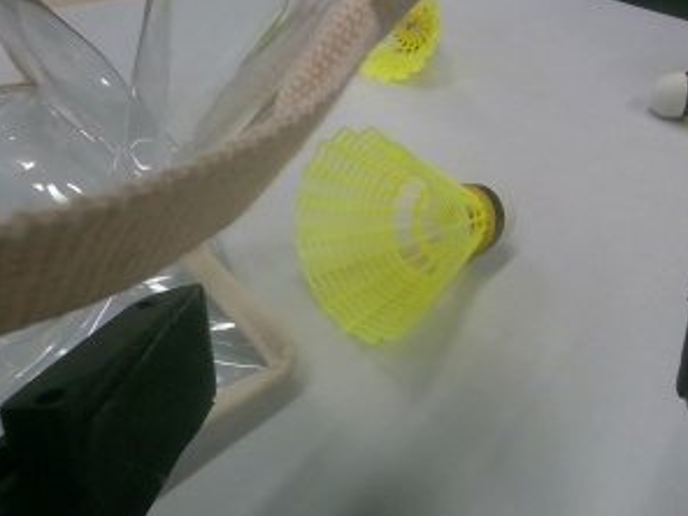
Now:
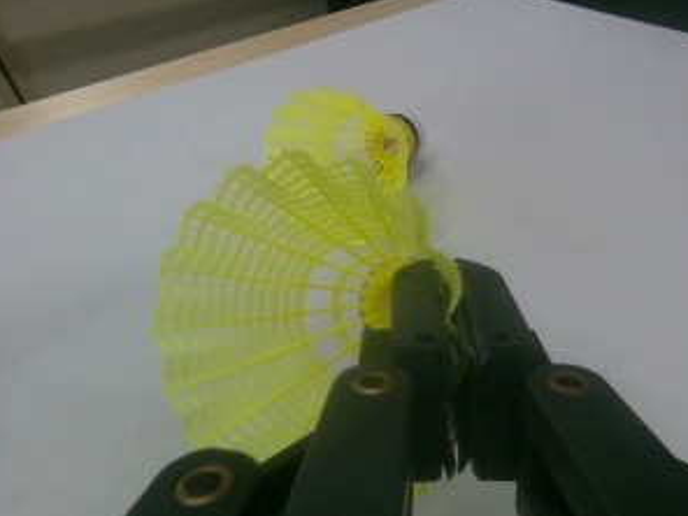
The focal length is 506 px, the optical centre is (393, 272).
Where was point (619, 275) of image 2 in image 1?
[565, 108]
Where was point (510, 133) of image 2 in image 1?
[487, 37]
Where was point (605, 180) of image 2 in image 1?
[554, 66]
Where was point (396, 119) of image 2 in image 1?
[417, 7]
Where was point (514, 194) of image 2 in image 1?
[495, 67]
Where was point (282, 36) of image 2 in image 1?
out of view
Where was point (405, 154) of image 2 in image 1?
[423, 32]
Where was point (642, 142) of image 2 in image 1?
[577, 50]
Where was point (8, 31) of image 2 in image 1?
out of view
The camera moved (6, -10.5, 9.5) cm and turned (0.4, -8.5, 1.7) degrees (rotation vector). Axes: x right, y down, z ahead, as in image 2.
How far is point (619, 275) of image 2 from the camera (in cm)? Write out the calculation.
Match in image 1: (565, 108)
Lens distortion: small
With the camera's turn undone = (565, 108) rotated by (-0.4, 8.5, -1.7) degrees = (648, 95)
Shift in y = 95 − 275 = -180 px
Pixels from centre = 95 − 272 = -177 px
Depth = (focal length × move down − pixels from centre × move ahead) ÷ shift = (506 × (-10.5) − (-177) × 9.5) ÷ (-180) = (-5313 − (-1681.5)) ÷ (-180) = -3631.5 ÷ (-180) = 20.2 cm
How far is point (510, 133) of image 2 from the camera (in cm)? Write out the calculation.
Match in image 1: (487, 37)
Lens distortion: small
With the camera's turn undone = (487, 37) rotated by (-0.4, 8.5, -1.7) degrees = (560, 28)
Shift in y = 28 − 133 = -105 px
Pixels from centre = 28 − 272 = -244 px
Depth = (focal length × move down − pixels from centre × move ahead) ÷ shift = (506 × (-10.5) − (-244) × 9.5) ÷ (-105) = (-5313 − (-2318)) ÷ (-105) = -2995 ÷ (-105) = 28.5 cm
